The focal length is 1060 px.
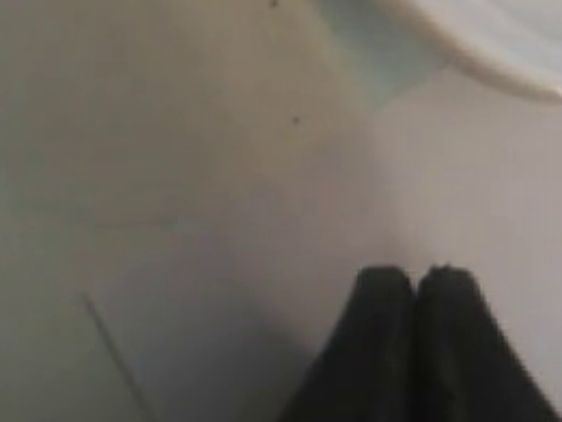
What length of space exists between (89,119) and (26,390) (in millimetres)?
28

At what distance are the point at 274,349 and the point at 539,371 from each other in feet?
0.132

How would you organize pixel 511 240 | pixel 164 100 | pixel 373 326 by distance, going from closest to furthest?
pixel 373 326
pixel 164 100
pixel 511 240

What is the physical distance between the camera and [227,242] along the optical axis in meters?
0.123

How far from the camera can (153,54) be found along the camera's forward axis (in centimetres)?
12.3

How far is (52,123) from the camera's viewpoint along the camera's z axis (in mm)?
116

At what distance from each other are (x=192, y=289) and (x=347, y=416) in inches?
1.45

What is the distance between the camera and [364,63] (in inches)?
5.41

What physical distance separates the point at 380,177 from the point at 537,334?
3.1 centimetres

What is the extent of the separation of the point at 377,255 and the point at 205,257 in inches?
0.92

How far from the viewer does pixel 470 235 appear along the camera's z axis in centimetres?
14.1

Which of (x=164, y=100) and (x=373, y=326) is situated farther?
(x=164, y=100)

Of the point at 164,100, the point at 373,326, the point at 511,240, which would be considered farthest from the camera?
the point at 511,240

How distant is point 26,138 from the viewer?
4.50 inches

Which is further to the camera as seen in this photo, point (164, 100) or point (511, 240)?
point (511, 240)

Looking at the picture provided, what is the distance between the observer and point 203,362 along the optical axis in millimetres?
120

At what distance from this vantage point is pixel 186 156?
12.3 cm

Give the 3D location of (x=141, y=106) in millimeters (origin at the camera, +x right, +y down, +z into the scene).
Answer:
(-16, -12, 121)

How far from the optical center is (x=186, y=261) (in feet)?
0.396

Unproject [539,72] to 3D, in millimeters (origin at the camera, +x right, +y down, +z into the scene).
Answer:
(30, -16, 120)

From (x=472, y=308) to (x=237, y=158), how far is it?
0.116ft

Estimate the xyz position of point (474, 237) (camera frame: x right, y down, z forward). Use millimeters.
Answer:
(26, 4, 141)
